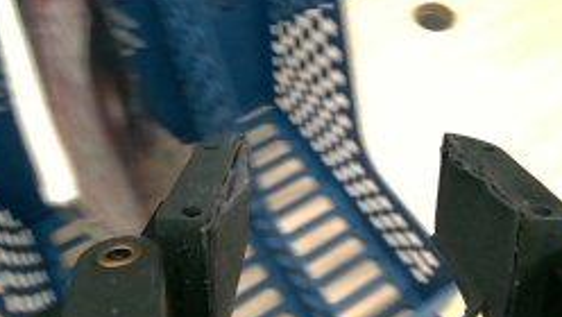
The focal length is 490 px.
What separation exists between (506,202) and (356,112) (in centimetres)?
26.7

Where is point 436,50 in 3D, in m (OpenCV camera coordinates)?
(0.173, -0.120, 0.537)

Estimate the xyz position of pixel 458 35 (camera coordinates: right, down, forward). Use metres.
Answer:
(0.203, -0.141, 0.548)

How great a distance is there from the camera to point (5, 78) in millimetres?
327

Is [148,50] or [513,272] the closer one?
[513,272]

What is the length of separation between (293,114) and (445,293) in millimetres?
215

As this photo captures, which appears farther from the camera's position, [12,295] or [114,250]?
[12,295]

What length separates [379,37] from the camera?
554 millimetres

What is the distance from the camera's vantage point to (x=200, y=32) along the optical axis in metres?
0.267

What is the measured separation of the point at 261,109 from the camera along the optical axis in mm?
503

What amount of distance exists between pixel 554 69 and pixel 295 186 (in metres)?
0.313

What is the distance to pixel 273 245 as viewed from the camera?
41.2 cm

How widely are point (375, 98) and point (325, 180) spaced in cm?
11.1

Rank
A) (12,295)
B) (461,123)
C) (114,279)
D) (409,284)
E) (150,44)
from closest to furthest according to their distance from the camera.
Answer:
1. (114,279)
2. (12,295)
3. (150,44)
4. (409,284)
5. (461,123)

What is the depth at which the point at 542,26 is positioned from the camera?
55.0 centimetres

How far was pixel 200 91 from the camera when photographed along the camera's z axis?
34.4 cm

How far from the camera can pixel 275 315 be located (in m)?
0.392

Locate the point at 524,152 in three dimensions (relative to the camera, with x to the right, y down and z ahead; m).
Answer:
(0.234, -0.005, 0.460)

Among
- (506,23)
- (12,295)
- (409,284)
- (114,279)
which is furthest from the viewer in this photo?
(506,23)

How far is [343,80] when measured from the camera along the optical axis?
0.335 metres

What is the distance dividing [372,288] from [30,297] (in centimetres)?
25.1

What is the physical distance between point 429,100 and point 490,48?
0.107 m

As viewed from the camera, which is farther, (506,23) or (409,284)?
(506,23)
